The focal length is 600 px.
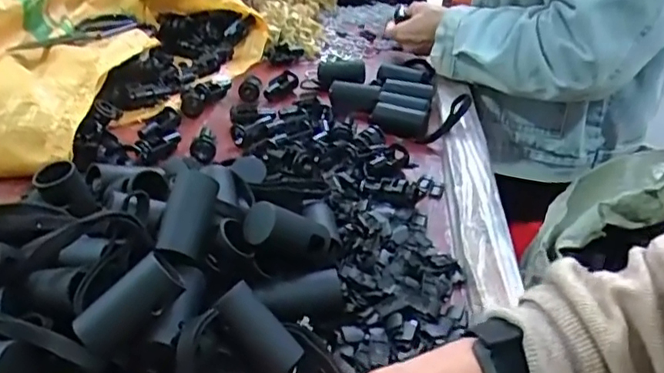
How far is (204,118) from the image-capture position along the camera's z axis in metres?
0.724

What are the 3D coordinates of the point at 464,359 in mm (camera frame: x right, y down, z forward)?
(70, 91, 316)

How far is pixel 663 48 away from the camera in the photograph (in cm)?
65.5

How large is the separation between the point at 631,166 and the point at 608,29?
14.7cm

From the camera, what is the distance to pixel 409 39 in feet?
2.779

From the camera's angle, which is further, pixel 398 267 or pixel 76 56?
pixel 76 56

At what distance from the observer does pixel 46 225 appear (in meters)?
0.413

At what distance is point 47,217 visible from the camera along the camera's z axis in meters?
0.415

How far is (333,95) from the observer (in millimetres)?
759

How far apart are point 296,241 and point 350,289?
0.183 ft

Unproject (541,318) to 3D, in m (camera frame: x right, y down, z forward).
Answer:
(0.114, 0.072, 0.326)

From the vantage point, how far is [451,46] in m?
0.774

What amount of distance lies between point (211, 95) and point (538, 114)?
41.5 centimetres

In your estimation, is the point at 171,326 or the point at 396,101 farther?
the point at 396,101

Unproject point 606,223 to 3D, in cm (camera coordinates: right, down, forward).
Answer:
(25.9, 3.5, 56.8)

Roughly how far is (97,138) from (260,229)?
1.020ft

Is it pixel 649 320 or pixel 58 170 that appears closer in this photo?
pixel 649 320

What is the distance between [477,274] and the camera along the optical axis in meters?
0.482

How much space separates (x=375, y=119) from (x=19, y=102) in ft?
1.251

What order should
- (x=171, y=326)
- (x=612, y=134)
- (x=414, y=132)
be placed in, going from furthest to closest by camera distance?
1. (x=612, y=134)
2. (x=414, y=132)
3. (x=171, y=326)

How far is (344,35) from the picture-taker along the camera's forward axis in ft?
3.270

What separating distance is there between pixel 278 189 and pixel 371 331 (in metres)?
0.142

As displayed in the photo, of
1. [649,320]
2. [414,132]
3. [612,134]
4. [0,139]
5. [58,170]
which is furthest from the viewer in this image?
[612,134]
